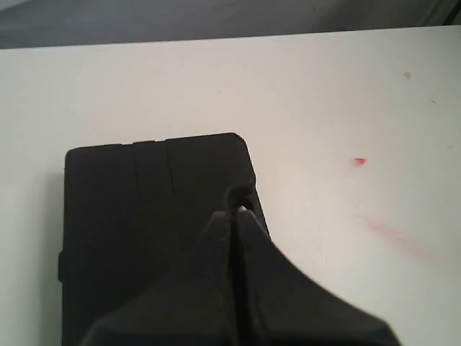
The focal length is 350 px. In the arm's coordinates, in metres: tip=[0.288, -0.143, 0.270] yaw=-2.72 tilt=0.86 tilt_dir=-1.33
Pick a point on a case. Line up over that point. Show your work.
Case: at (130, 217)
Where the gripper would land: (172, 315)
Offset right in the picture ~ -0.053 m
Offset up in the picture ~ 0.088 m
Picture right, in the arm's axes = (cos(yaw), sin(yaw)) = (cos(-2.72), sin(-2.72)) = (-0.912, -0.409)
Picture up, in the arm's axes = (-sin(yaw), cos(yaw)) = (0.409, -0.912)
Move = offset right * picture right + offset up * picture up = -0.053 * (-0.912, -0.409) + 0.088 * (0.409, -0.912) = (0.084, -0.059) m
Goal = tip + move = (0.288, -0.143) + (0.084, -0.059) = (0.372, -0.202) m
Distance to move = sqrt(0.084**2 + (-0.059)**2) = 0.103 m
Lined up already (within 0.02 m)? 0.103 >= 0.02, so no
